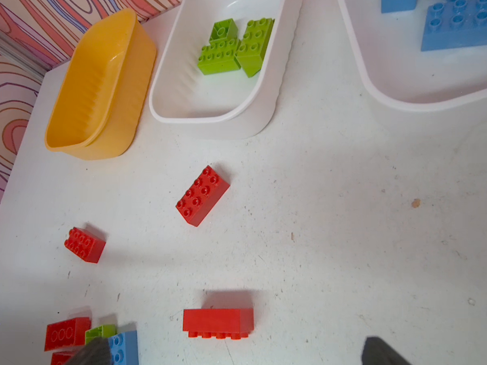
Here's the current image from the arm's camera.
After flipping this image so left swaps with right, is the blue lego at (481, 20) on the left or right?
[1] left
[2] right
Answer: [1]
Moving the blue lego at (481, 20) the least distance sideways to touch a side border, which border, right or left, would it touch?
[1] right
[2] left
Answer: [1]
